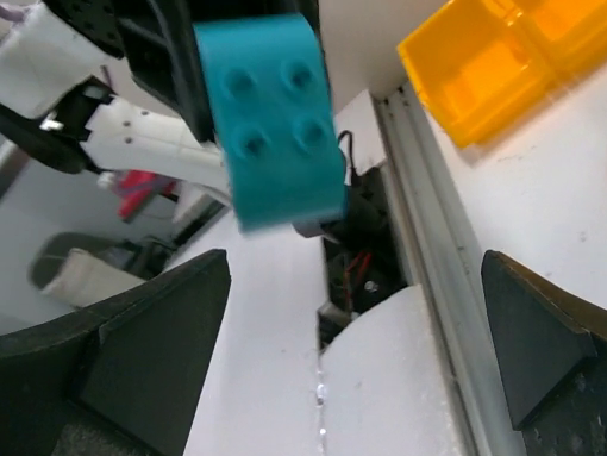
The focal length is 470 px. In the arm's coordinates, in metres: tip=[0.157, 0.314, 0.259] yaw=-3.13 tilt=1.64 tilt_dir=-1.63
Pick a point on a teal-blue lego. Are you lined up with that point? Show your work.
Teal-blue lego: pixel (268, 86)
Where the gripper would land if lowered vertically: (353, 261)
Gap right in the image ≈ 0.018 m (measured parallel to the ground, though from here the point appears left of the landing spot)
Gap up in the image ≈ 0.018 m
Image right, in the arm's axes = (cos(yaw), sin(yaw)) = (cos(-3.13), sin(-3.13)) = (-1.000, -0.012)
Image up, in the arm's axes = (-sin(yaw), cos(yaw)) = (0.012, -1.000)
Move = gap right * image right + gap up * image up = 0.018 * (-1.000, -0.012) + 0.018 * (0.012, -1.000) = (-0.018, -0.018) m
Target = tip + move = (0.157, 0.314) + (-0.018, -0.018) = (0.139, 0.296) m
Distance to move = sqrt((-0.018)^2 + (-0.018)^2) = 0.025 m
Lined up (within 0.02 m)? 0.025 >= 0.02, so no
